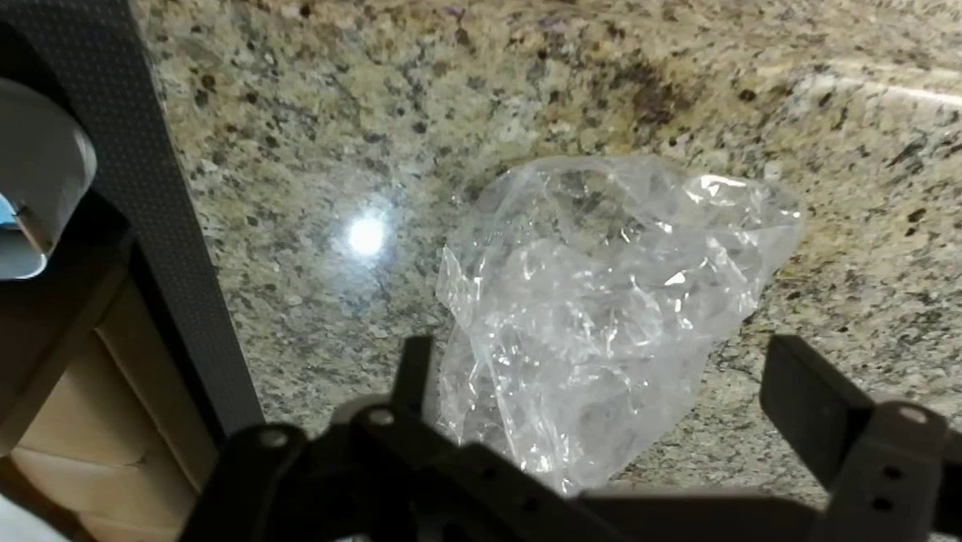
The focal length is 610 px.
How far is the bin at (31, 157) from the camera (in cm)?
141.7
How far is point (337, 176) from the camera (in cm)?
33.1
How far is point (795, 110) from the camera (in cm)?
28.2
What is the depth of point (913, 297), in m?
0.37
